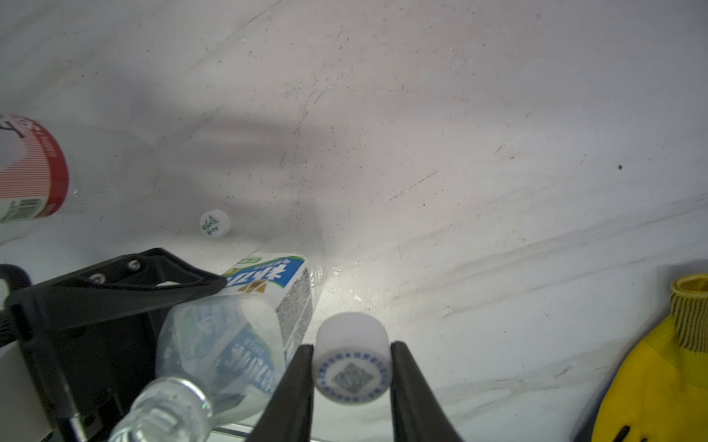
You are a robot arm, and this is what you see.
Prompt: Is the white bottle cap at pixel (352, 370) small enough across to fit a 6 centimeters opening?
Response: Yes.

